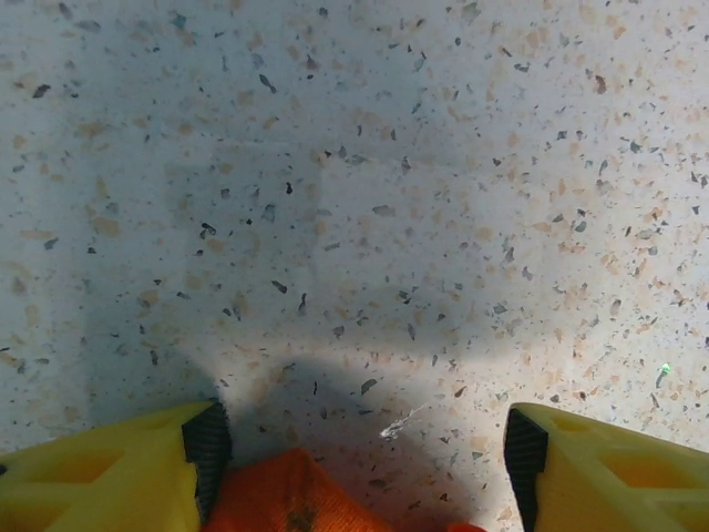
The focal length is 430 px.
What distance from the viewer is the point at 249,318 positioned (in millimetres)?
92

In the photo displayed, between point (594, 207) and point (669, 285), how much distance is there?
0.111 feet

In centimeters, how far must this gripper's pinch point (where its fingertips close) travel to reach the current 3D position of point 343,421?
0.8

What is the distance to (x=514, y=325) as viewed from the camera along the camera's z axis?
10.7 centimetres

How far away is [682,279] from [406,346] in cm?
8.1

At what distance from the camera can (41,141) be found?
3.08 inches

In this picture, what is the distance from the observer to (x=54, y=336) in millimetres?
83

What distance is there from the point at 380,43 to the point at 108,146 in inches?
2.28

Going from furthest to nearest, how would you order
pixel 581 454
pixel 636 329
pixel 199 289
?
pixel 636 329
pixel 199 289
pixel 581 454

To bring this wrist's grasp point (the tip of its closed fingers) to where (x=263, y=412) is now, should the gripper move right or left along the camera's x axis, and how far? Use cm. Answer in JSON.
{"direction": "left", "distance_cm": 2.1}

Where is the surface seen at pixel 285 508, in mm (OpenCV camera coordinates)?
(-14, 47, 84)

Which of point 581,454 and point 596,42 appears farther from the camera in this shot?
point 596,42

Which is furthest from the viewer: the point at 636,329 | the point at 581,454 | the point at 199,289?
the point at 636,329

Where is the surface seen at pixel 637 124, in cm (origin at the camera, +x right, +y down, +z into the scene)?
(7.1, -3.5, 10.6)

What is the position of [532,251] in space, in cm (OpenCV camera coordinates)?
(4.3, -0.4, 10.5)

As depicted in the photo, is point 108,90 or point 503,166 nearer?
point 108,90

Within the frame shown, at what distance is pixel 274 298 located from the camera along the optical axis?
92 mm

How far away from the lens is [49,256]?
0.08 meters

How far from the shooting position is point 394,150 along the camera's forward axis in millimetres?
93

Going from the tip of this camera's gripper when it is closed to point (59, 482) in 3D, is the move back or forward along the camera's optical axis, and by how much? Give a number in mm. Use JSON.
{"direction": "back", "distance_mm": 30}

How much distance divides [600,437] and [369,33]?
0.09 m

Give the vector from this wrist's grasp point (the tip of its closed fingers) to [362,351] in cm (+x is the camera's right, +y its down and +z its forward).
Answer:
(0.1, -1.5, 0.5)

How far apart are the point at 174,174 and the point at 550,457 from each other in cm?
8.6

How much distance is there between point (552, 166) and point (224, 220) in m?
0.08

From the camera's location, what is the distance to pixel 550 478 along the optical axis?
0.238ft

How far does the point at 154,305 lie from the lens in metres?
0.09

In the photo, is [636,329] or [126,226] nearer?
[126,226]
